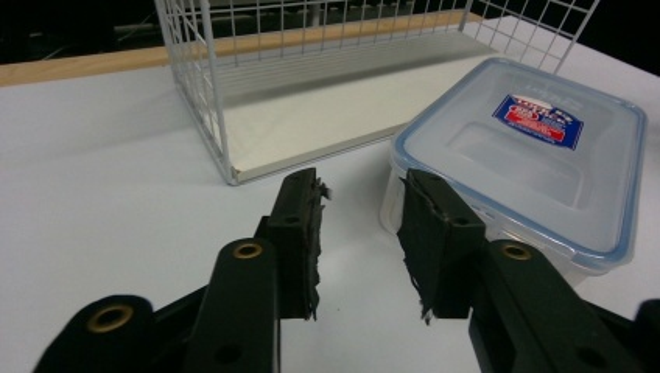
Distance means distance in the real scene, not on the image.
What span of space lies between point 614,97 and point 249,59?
0.327 meters

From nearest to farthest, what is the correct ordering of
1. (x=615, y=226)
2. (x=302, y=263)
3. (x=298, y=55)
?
(x=302, y=263) → (x=615, y=226) → (x=298, y=55)

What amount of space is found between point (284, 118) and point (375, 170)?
8.9cm

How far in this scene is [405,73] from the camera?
371 mm

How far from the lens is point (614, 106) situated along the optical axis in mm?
251

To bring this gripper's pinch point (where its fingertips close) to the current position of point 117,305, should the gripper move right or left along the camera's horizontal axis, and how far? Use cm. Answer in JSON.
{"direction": "left", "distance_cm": 4.5}

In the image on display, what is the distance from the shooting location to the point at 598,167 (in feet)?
0.632

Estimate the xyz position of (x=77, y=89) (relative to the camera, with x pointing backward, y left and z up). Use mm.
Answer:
(-315, 238, 92)

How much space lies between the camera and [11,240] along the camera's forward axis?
0.198 metres

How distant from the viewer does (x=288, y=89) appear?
323 millimetres

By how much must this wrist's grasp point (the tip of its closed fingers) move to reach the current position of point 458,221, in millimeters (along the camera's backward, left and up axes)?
(38, -19, 0)

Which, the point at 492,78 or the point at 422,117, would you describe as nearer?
the point at 422,117

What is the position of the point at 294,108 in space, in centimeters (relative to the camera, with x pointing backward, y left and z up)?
(-30.1, 3.1, 7.0)

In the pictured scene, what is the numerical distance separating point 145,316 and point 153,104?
30.2 cm

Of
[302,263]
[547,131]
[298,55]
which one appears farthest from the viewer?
[298,55]

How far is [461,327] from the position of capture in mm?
188

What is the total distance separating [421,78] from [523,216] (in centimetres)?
24.6

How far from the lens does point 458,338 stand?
0.184 meters

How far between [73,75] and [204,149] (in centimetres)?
21.3

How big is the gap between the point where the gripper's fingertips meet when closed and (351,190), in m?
0.143

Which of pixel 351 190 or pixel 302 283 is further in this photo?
pixel 351 190

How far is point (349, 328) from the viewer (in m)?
0.181

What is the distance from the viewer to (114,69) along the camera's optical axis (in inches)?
14.79

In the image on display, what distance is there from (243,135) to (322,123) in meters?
0.068

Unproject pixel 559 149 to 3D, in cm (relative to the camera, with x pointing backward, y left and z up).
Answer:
(-19.9, -13.6, 2.2)

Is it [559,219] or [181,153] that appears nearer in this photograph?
[559,219]

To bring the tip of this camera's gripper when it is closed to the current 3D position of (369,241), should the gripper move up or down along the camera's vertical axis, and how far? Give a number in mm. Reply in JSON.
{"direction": "down", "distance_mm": 29}
